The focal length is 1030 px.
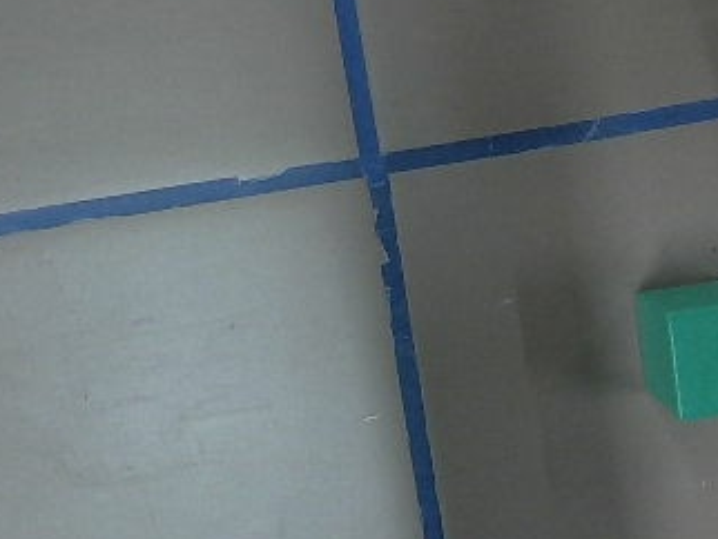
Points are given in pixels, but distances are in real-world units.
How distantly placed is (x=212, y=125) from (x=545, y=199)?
6.24 inches

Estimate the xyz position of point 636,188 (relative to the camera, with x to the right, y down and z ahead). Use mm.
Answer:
(131, -38, 484)

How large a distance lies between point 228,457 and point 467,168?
0.179 meters

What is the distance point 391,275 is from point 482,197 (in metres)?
0.057

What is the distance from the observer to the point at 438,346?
49.4cm

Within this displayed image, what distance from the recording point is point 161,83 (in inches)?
18.57

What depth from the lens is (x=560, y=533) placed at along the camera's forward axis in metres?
0.510

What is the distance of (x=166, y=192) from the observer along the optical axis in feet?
1.575

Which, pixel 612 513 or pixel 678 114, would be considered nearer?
pixel 678 114

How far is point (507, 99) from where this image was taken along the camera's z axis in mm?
476

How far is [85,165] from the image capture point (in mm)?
477

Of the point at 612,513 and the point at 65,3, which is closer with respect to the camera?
the point at 65,3

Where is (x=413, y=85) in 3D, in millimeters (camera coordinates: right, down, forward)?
(25, -85, 474)

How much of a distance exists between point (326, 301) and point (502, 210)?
94mm

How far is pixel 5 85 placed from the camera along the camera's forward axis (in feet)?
1.544

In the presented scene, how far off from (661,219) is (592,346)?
6.9 cm

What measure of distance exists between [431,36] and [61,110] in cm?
17.3

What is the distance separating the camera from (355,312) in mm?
491

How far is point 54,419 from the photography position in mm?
496

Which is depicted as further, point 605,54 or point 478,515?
point 478,515

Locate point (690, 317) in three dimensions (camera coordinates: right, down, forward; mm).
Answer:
(143, 21, 444)
